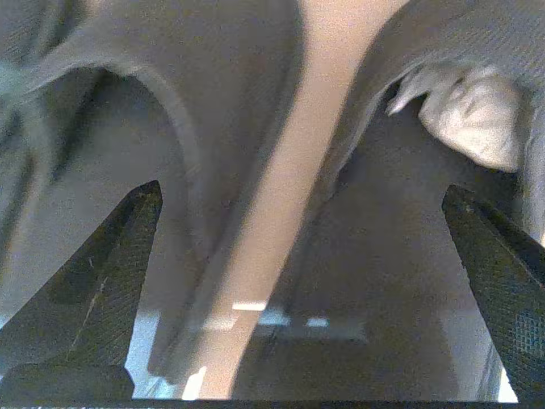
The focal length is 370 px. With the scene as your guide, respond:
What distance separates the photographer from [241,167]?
19.6 cm

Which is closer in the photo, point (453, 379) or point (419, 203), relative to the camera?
point (453, 379)

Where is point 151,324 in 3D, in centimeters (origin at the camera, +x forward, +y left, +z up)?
(16.2, 5.4, -5.3)

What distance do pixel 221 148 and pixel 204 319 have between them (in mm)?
86

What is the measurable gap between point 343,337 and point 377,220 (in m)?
0.06

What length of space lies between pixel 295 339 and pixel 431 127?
0.426ft

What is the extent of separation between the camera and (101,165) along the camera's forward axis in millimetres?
191

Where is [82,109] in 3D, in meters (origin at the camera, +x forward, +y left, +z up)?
(0.200, 0.104, 0.052)

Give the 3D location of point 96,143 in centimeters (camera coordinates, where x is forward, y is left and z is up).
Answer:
(19.5, 9.3, 3.2)

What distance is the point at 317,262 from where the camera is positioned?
0.17m

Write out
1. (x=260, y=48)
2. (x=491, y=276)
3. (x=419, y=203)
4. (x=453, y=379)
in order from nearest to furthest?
(x=491, y=276) < (x=453, y=379) < (x=419, y=203) < (x=260, y=48)

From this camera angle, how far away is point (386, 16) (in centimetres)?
23.5

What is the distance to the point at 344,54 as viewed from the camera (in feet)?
0.74

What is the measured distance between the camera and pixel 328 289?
16.9 centimetres

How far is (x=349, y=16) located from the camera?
23.7cm

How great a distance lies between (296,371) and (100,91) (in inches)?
7.02

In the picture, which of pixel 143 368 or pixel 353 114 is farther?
pixel 353 114

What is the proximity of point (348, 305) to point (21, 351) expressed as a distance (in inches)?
5.13

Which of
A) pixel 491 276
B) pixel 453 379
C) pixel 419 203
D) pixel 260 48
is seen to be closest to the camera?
pixel 491 276

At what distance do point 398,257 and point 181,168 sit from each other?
11.7cm

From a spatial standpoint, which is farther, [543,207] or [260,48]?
[260,48]

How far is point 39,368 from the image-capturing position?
61 millimetres

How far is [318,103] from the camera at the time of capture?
0.21m
